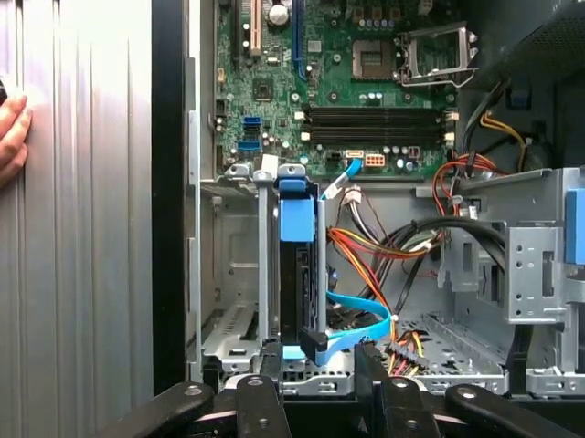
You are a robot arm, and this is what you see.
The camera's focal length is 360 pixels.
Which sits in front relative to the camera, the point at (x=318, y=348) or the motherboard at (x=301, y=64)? the point at (x=318, y=348)
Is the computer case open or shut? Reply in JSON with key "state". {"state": "open"}
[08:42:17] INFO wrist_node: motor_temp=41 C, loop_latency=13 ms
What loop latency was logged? The logged loop latency was 13 ms.
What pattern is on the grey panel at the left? Vertical ridges
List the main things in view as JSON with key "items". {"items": ["computer case", "green circuit board", "cables", "black gripper", "ridged grey panel", "hand"]}
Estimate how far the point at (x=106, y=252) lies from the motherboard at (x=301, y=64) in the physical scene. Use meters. They're about 0.283 m apart.
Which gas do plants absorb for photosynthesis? Carbon dioxide
